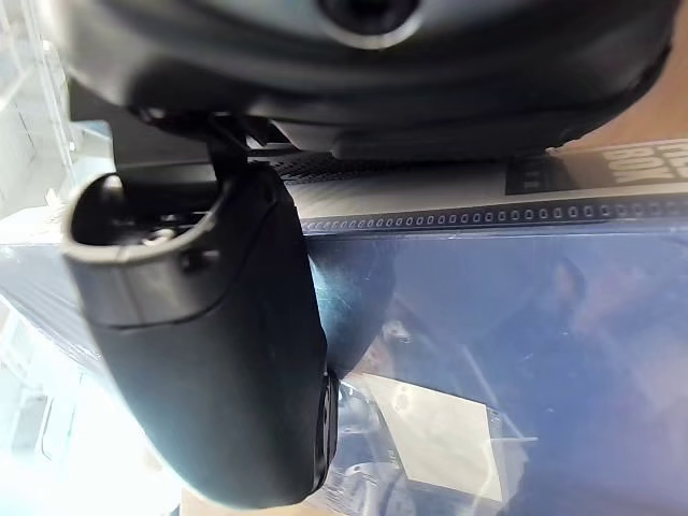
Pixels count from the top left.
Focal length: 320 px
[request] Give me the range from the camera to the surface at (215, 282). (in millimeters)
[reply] 49 mm.
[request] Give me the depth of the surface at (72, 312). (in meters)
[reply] 0.147 m.
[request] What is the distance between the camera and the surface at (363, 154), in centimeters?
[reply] 6.2 cm.
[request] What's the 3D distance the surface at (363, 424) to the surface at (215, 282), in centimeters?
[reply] 9.5 cm.
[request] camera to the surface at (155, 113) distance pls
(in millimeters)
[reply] 48 mm.
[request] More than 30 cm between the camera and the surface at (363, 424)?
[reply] No.
